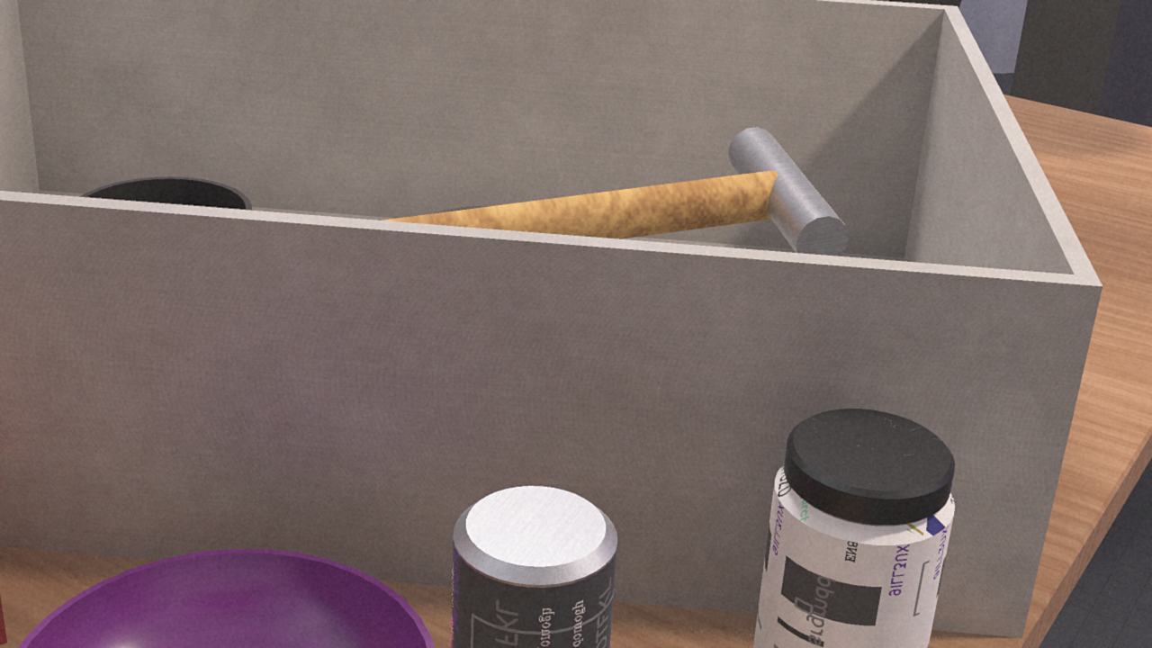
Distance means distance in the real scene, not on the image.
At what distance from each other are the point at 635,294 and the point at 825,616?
14.4cm

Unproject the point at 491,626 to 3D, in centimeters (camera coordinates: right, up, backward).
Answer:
(-2.6, -9.5, -48.6)

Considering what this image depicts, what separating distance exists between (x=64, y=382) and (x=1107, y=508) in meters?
0.502

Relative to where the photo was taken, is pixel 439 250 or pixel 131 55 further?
pixel 131 55

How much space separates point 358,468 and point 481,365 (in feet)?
0.247

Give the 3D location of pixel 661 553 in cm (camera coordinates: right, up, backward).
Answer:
(3.7, -9.9, -66.8)

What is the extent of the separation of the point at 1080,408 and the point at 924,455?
0.323m

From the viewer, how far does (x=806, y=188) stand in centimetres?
76.7

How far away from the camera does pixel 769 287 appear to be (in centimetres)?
60.7

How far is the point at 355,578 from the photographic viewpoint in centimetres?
62.4

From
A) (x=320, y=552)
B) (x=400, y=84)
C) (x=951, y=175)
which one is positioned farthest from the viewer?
(x=400, y=84)

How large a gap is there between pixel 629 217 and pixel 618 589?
191mm

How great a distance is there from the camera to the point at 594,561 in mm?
484

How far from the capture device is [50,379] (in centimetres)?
65.2

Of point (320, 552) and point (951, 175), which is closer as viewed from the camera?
point (320, 552)

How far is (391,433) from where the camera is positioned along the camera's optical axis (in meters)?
0.651

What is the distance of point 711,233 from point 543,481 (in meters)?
0.401

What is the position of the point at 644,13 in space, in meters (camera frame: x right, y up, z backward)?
(0.043, 0.193, -0.959)

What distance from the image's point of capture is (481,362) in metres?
0.632

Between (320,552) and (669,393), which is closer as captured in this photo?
(669,393)

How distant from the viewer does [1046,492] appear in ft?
2.096

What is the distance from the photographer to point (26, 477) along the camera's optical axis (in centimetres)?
67.6

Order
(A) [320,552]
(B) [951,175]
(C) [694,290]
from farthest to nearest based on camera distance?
(B) [951,175] > (A) [320,552] > (C) [694,290]
